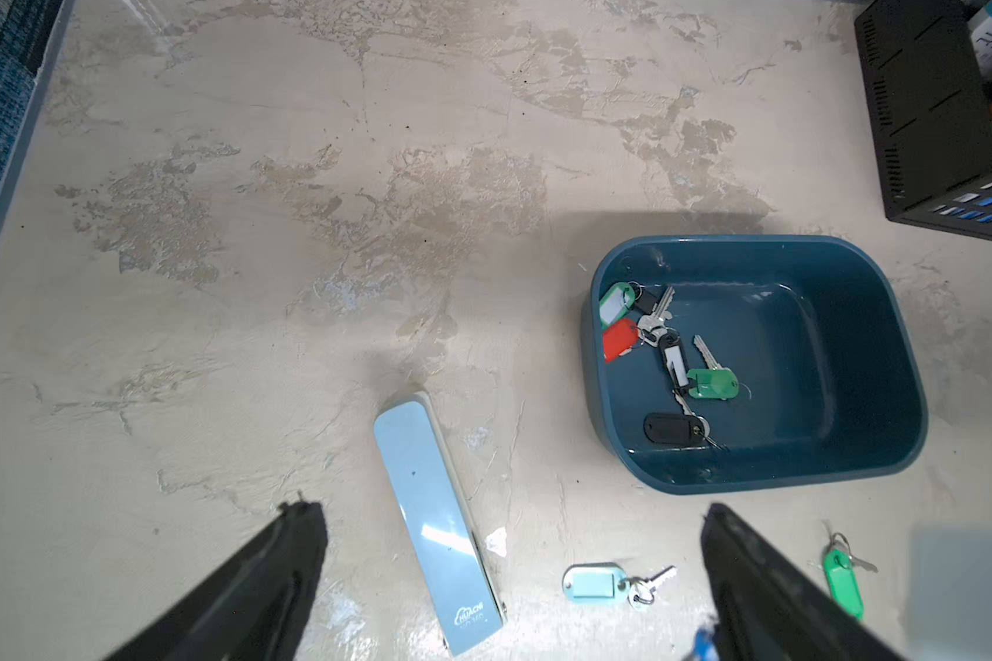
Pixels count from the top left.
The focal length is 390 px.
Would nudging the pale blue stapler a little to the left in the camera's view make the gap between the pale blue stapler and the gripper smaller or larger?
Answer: larger
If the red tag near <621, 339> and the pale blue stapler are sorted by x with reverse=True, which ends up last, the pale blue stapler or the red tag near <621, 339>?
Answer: the pale blue stapler
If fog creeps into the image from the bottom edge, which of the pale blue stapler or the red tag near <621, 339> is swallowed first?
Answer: the pale blue stapler
